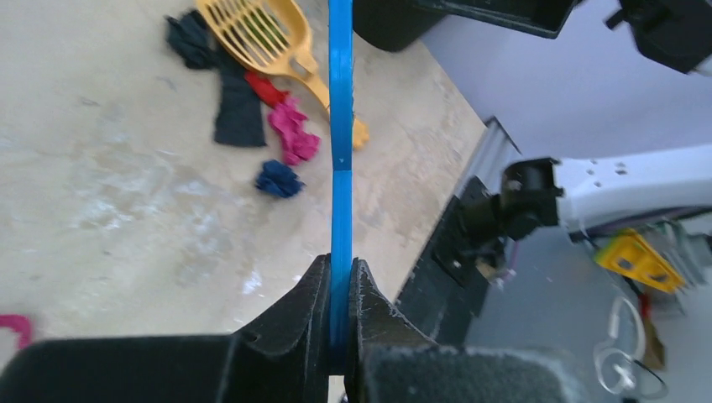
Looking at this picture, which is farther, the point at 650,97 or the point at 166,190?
the point at 650,97

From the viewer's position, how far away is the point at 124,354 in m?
0.033

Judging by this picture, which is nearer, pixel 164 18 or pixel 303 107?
pixel 164 18

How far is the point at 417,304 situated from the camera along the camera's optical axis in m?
0.438

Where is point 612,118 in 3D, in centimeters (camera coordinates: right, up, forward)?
(44.4, 15.2, 63.3)

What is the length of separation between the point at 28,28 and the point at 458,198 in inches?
20.70

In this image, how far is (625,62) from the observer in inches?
22.57

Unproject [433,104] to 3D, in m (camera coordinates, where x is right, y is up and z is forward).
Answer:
(0.126, 0.175, 0.631)

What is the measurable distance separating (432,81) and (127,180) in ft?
1.724

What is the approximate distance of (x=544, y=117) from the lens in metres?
0.687

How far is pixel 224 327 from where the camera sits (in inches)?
12.05

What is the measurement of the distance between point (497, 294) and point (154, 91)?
0.511 meters

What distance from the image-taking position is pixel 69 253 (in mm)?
258

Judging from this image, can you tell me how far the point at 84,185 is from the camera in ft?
0.911

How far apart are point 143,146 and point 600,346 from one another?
815mm

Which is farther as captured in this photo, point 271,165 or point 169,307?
point 271,165

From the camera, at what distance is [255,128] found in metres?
0.384

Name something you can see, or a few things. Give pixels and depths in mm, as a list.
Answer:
- blue hand brush (340, 126): 127 mm
- yellow dustpan (260, 30): 428 mm
